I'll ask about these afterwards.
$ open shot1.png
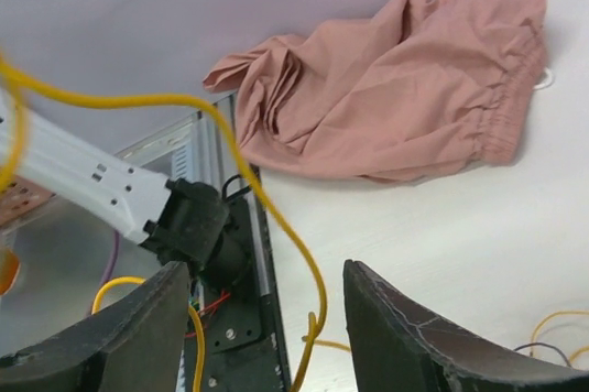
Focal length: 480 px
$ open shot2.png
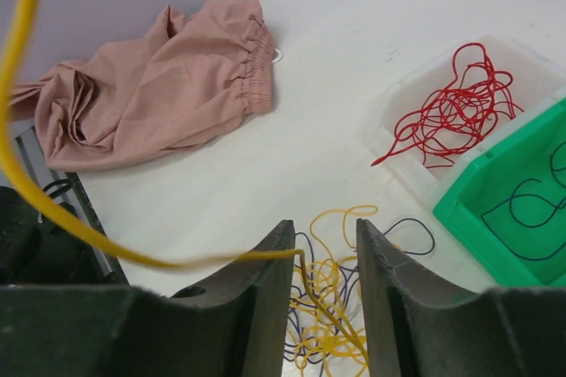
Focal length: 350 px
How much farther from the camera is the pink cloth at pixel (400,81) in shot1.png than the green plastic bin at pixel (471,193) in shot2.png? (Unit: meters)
0.195 metres
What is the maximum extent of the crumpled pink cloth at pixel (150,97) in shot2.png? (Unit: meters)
0.377 metres
